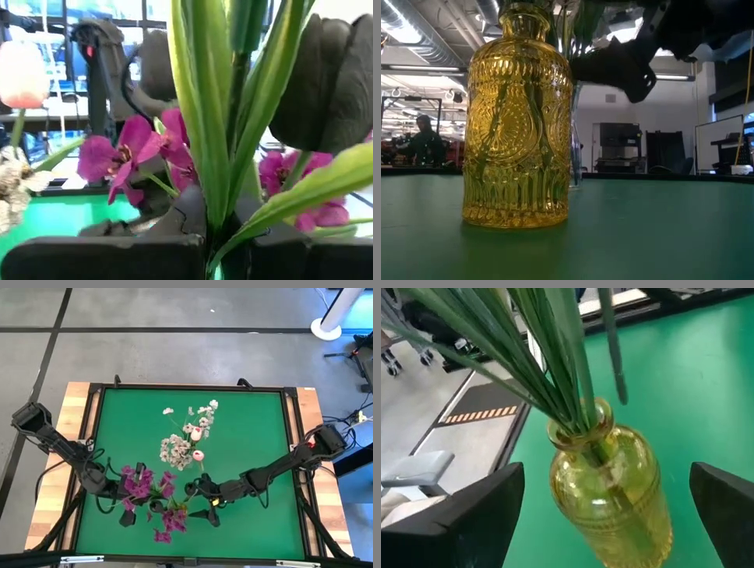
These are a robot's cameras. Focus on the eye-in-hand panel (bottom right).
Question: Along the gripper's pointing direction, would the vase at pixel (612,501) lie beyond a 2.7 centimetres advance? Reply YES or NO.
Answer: NO

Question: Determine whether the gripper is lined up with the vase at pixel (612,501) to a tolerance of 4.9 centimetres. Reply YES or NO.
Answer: YES

